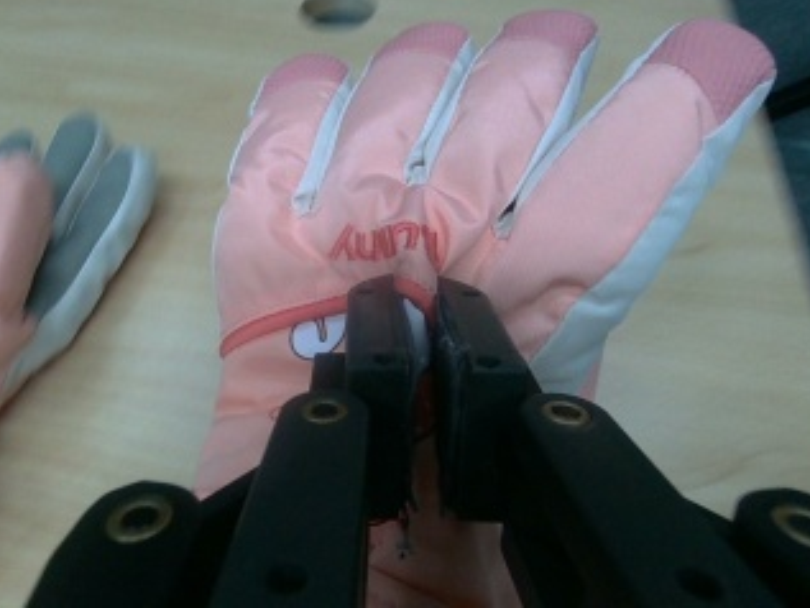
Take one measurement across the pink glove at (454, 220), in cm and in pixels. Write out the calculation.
Actual size ~ 12.4 cm
Edges: (218, 283), (732, 147)
Size in pixels = sqrt((732 - 218)**2 + (283 - 147)**2) = 532 px
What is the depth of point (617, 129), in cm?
11.9
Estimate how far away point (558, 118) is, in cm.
14.7
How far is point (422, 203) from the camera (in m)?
0.14
